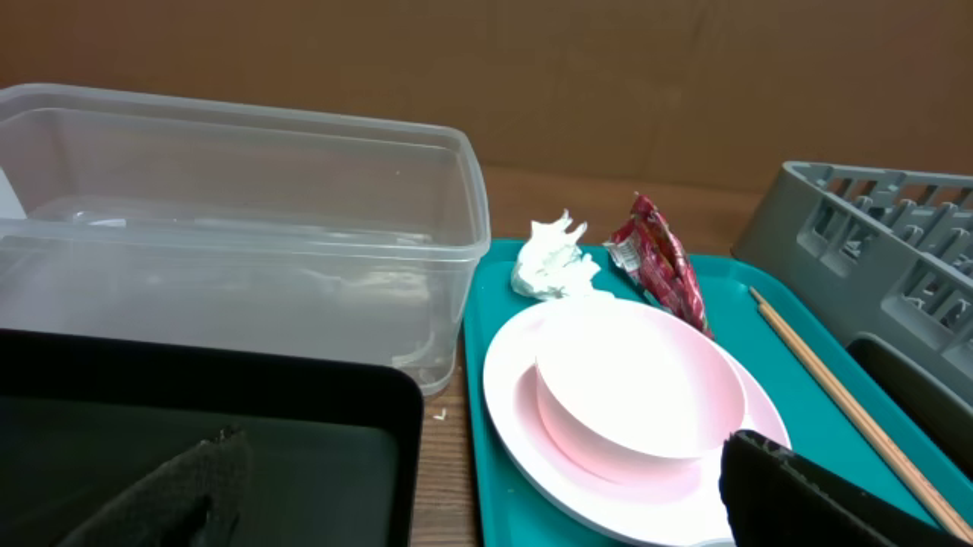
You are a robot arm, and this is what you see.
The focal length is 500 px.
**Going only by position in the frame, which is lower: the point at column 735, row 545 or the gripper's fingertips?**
the point at column 735, row 545

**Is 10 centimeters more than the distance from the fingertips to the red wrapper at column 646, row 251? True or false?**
false

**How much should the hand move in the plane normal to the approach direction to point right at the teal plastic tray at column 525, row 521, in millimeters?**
19 millimeters right, 148 millimeters down

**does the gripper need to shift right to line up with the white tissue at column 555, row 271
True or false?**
true

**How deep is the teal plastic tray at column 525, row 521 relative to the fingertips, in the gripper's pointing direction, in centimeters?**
9.7 centimeters

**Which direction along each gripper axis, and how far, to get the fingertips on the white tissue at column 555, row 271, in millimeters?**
53 millimeters right, 99 millimeters down, 286 millimeters forward

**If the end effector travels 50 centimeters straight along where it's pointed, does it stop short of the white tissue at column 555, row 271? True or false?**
false

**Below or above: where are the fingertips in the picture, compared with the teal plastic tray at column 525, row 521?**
above

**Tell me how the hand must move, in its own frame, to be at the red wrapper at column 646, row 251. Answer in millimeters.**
136 millimeters right, 97 millimeters down, 321 millimeters forward

